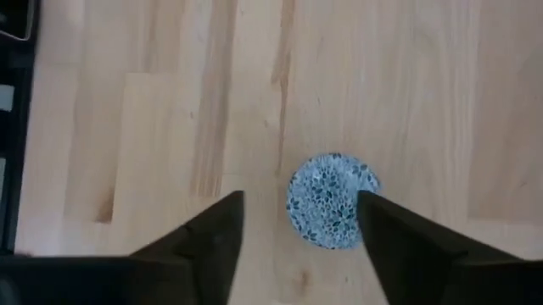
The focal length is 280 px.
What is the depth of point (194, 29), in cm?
22.7
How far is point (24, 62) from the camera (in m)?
0.242
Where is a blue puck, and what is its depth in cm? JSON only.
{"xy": [332, 201], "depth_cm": 16.9}
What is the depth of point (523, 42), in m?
0.197
